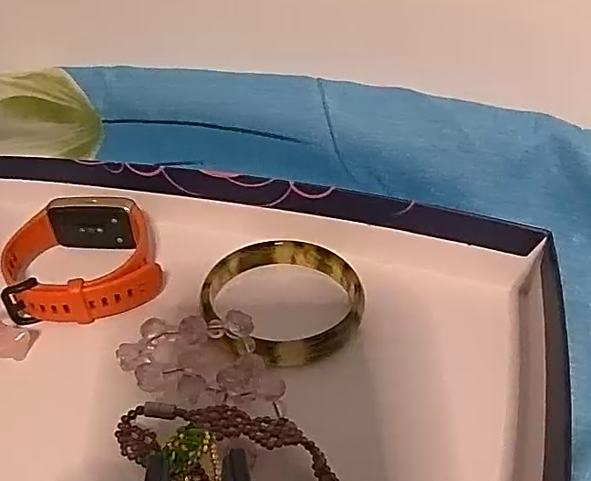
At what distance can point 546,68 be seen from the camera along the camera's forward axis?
25.4 cm

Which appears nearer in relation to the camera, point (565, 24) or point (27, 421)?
point (27, 421)

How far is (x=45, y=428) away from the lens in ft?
0.54

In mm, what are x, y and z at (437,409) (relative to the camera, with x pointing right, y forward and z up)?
(48, 175, -53)

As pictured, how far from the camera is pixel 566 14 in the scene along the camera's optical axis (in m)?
0.23

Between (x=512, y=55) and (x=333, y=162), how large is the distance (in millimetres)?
110

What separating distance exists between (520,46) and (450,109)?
0.05 meters

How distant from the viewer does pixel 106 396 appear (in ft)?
0.58

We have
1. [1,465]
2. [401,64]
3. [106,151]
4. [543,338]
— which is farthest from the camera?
[106,151]

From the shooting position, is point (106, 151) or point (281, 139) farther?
point (106, 151)

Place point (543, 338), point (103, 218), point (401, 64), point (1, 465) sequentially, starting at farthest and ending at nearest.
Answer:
point (401, 64)
point (103, 218)
point (543, 338)
point (1, 465)

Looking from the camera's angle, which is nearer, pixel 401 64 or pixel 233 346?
pixel 233 346

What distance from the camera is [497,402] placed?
177 mm

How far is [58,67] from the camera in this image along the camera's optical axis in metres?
0.34

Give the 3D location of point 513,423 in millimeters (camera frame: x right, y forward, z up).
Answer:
(75, 170, -57)

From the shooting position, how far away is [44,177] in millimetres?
266

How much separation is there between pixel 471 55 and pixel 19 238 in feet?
0.77

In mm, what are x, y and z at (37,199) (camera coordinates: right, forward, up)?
(-133, 271, 25)

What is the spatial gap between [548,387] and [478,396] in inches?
1.10

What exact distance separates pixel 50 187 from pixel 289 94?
0.439 ft

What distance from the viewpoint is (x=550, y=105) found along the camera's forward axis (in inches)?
10.33

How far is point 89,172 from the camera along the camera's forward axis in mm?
257

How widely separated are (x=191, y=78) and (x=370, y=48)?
0.10 metres
